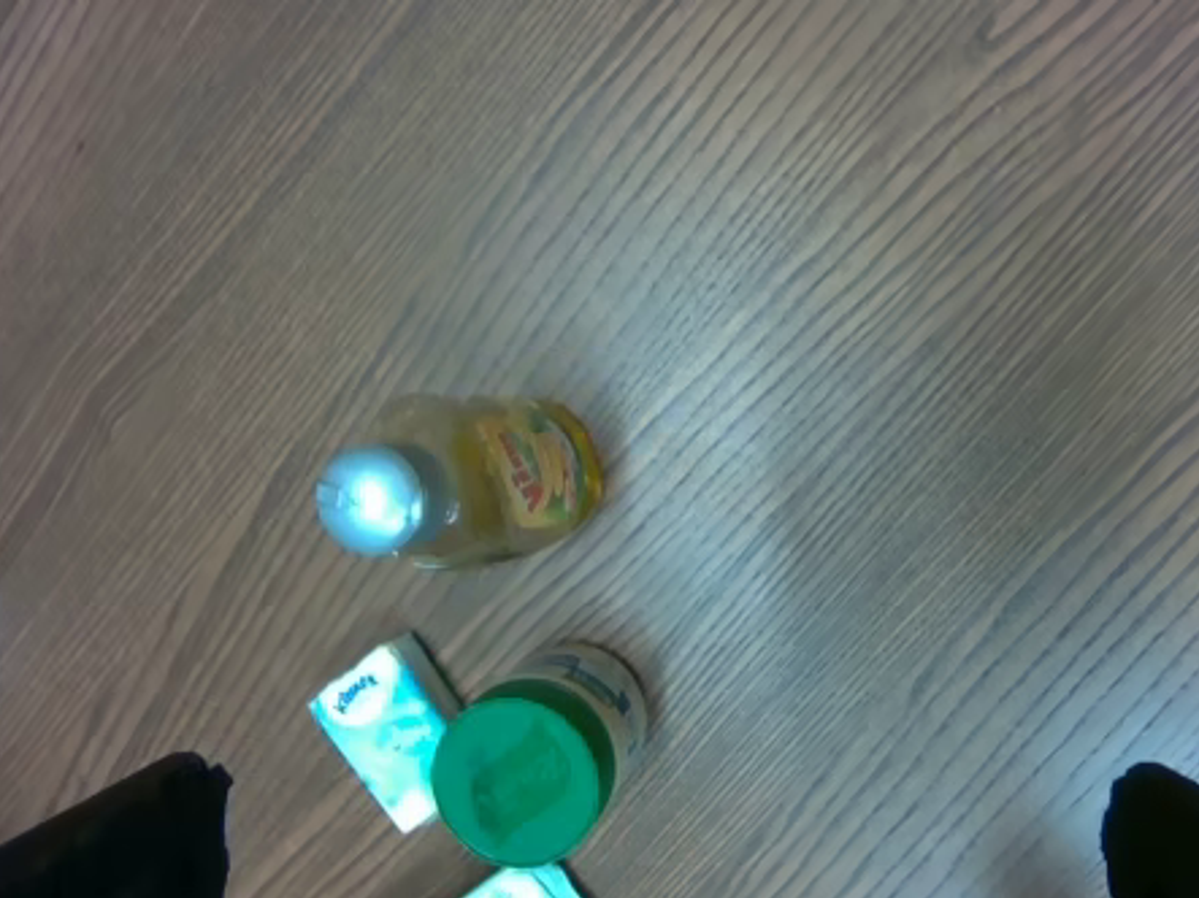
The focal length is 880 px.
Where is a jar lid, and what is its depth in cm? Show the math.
Location: (518, 788)
Edge pixels: (456, 720), (578, 843)
Span in the image = sqrt((578 - 456)^2 + (843 - 720)^2) = 173 px
Real span: about 6.4 cm
Depth = focal length * real span / span in the image = 880 * 6.4 / 173 = 32.6 cm
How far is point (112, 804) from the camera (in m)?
0.078
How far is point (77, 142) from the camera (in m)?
0.428
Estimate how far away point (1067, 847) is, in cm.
37.4
